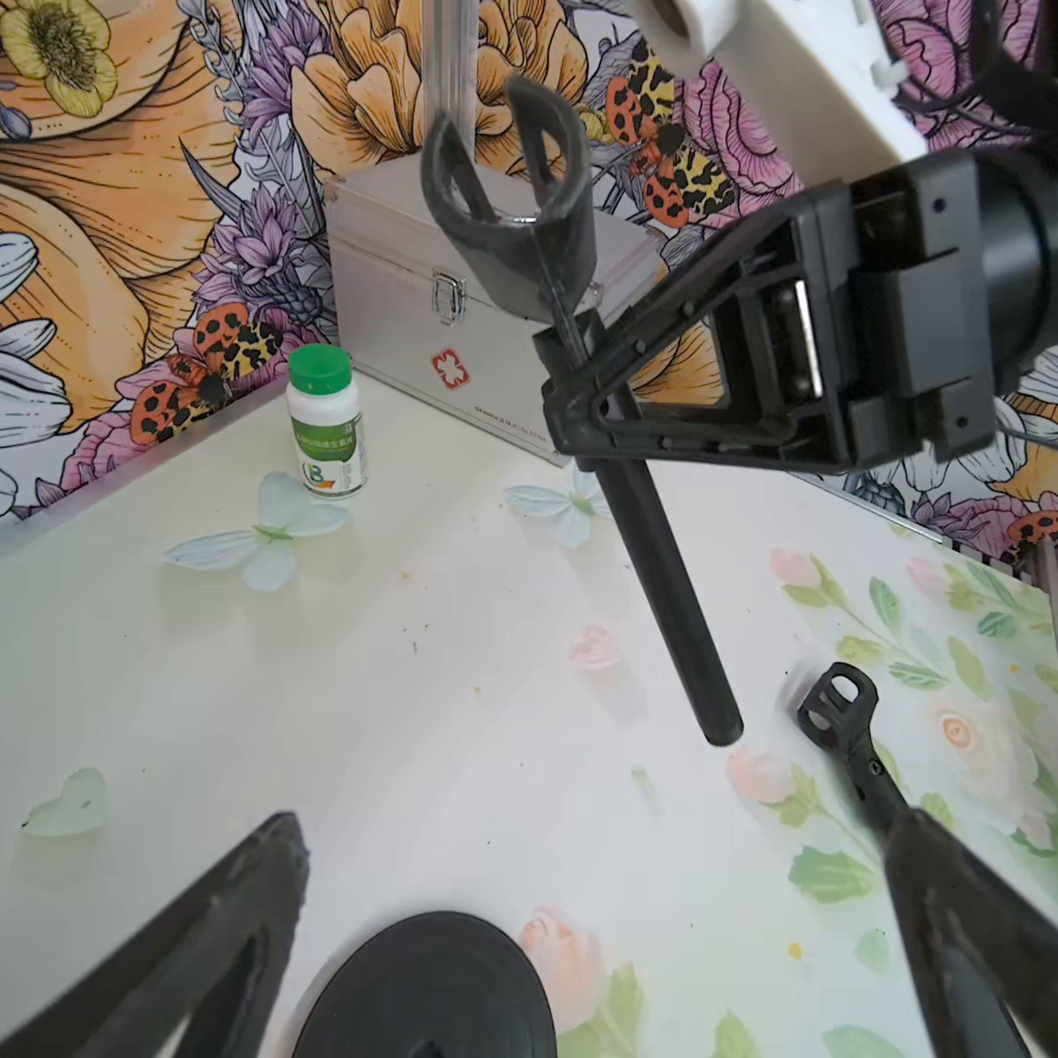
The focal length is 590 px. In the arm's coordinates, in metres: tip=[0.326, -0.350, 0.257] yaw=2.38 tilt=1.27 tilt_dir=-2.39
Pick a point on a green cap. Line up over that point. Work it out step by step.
Green cap: pixel (321, 369)
Where the gripper would land: (497, 1048)
Gap right in the image ~ -0.169 m
Gap up in the image ~ 0.325 m
Image right, in the arm's axes = (cos(yaw), sin(yaw)) = (cos(2.38), sin(2.38)) = (-0.724, 0.690)
Image up, in the arm's axes = (-sin(yaw), cos(yaw)) = (-0.690, -0.724)
Move = gap right * image right + gap up * image up = -0.169 * (-0.724, 0.690) + 0.325 * (-0.690, -0.724) = (-0.102, -0.352) m
Target = tip + move = (0.326, -0.350) + (-0.102, -0.352) = (0.224, -0.702) m
Distance to move = sqrt((-0.102)**2 + (-0.352)**2) = 0.366 m
Lined up to begin with (within 0.02 m)? 0.366 >= 0.02, so no
